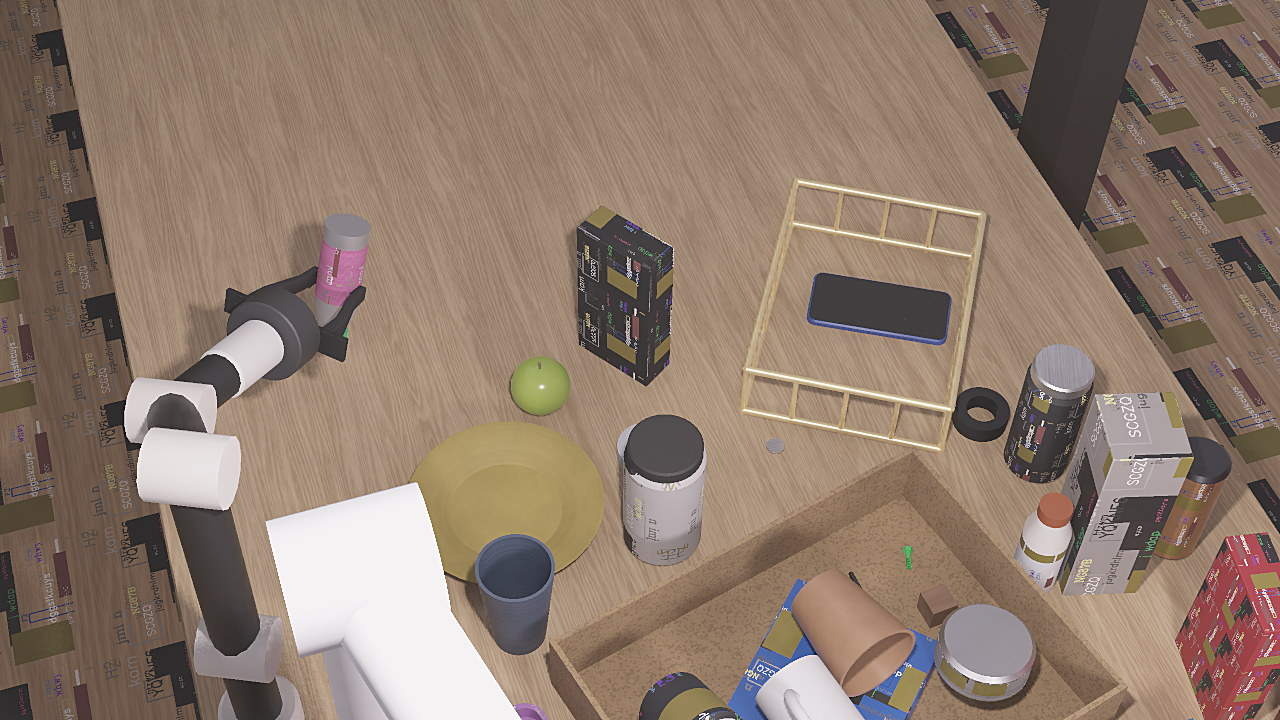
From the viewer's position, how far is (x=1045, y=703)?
160.3 cm

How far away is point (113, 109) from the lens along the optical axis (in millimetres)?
2072

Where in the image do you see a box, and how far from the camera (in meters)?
[624,294], 1.742 meters

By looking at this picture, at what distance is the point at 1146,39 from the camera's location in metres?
3.612

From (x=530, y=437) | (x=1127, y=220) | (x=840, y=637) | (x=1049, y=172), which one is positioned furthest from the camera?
(x=1127, y=220)

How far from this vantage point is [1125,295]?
3.178 m

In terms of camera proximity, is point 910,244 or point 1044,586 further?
point 910,244

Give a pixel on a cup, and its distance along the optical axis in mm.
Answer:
[851, 631], 1523 mm

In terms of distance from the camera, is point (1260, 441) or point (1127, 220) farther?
point (1127, 220)

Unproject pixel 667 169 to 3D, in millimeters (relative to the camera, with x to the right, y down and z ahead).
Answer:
(31, -216, 2024)

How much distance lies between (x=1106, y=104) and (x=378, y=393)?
1310 mm

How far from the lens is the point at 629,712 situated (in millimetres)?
1591

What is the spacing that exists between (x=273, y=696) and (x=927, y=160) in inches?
38.18

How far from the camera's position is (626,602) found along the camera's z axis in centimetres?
157.9

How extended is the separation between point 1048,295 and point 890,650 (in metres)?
0.515

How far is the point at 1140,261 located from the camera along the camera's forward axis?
3230 millimetres

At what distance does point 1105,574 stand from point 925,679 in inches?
8.19

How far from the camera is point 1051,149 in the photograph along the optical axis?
8.824ft

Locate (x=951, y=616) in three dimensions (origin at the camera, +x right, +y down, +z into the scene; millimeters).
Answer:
(274, 226, 1575)
